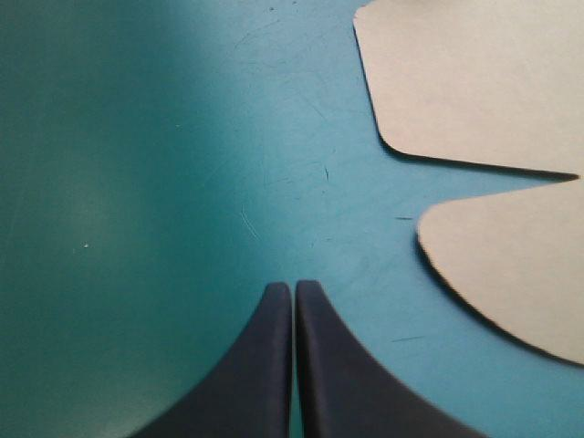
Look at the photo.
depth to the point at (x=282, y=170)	27.5cm
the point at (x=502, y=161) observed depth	26.3cm
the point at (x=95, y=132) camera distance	29.8cm
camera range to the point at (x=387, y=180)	26.5cm
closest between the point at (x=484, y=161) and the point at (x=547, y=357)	The point at (x=547, y=357)
